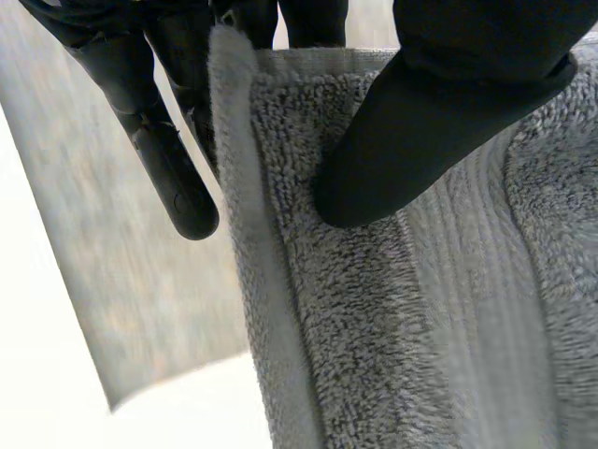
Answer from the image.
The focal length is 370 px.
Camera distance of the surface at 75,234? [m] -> The distance between the lens and the surface at 75,234 is 0.592m.
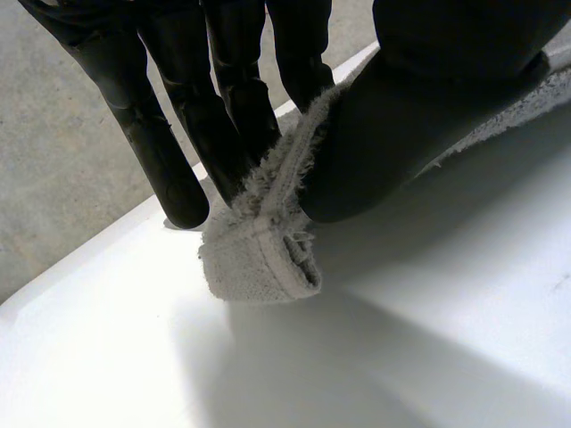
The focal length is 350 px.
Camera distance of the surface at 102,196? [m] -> The distance between the lens and the surface at 102,196 is 0.612m.
